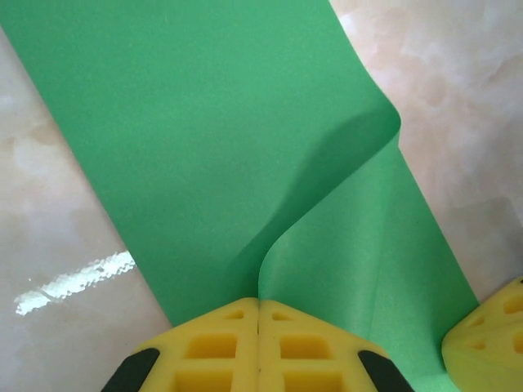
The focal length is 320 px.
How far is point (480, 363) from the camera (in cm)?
8.9
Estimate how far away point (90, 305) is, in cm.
8.9
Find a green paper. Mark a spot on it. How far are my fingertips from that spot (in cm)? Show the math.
Where the fingertips would meet: at (259, 316), depth ~ 9.4 cm
Green paper: at (230, 128), depth ~ 9.9 cm
Ahead = object depth - fingertip depth = 9.9 - 9.4 = 0.5 cm
Right of the fingertips ~ -0.9 cm
Down from the fingertips ~ -5.6 cm
Distance = sqrt(ahead**2 + right**2 + down**2) = sqrt(0.5**2 + (-0.9)**2 + (-5.6)**2) = 5.7 cm
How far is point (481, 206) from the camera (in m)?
0.119
